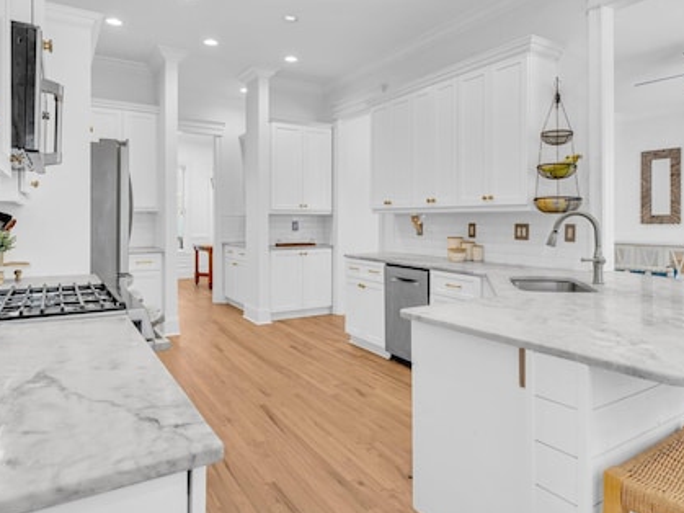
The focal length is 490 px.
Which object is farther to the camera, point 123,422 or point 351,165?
point 351,165

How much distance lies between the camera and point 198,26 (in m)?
4.36

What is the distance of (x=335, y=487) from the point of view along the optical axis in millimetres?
2253

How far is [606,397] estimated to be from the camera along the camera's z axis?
4.07ft

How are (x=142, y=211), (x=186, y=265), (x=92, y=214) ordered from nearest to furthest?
(x=92, y=214) → (x=142, y=211) → (x=186, y=265)

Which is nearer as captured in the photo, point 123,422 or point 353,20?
point 123,422

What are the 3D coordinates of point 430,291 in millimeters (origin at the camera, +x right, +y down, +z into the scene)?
(676, 259, 3679)

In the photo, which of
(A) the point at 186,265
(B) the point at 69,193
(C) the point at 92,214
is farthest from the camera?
(A) the point at 186,265

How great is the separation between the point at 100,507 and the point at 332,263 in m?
5.33

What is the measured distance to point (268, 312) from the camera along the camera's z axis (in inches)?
221

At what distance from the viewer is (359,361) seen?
4136 millimetres

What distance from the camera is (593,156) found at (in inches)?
118

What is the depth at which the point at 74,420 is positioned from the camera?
0.88 metres

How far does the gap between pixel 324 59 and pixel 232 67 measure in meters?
1.07

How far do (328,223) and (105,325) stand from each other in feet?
16.1

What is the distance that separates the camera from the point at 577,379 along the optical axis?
4.01ft

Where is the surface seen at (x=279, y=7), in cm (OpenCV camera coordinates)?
(-50, -205, 391)

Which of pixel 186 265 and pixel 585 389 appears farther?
pixel 186 265

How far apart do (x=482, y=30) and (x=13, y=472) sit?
410 centimetres

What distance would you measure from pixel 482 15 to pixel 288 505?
11.9ft

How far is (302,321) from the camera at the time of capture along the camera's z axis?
18.8 ft

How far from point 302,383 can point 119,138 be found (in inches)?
127

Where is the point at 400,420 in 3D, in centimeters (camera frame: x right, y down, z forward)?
(36, 97, 295)
